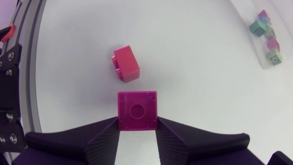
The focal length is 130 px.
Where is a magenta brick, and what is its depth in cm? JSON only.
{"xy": [137, 106], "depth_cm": 10.3}
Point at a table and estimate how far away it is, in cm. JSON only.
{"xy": [207, 75], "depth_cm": 16.5}
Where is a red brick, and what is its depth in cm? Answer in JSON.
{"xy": [126, 63], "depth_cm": 13.4}
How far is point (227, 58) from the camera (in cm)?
17.2
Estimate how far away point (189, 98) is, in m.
0.158
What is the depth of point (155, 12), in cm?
18.7
